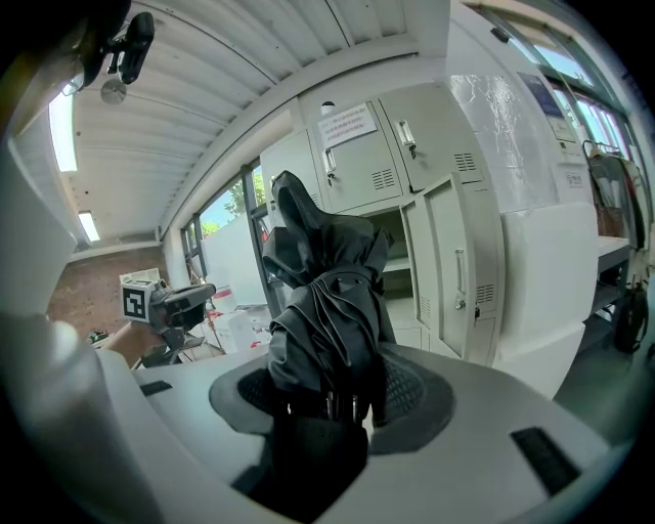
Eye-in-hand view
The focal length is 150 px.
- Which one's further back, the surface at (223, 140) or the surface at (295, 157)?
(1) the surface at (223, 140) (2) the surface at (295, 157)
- (1) the surface at (223, 140)
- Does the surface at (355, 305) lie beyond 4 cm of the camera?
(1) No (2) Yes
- (2) Yes
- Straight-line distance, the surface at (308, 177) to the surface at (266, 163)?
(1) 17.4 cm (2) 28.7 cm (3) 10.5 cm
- (2) 28.7 cm
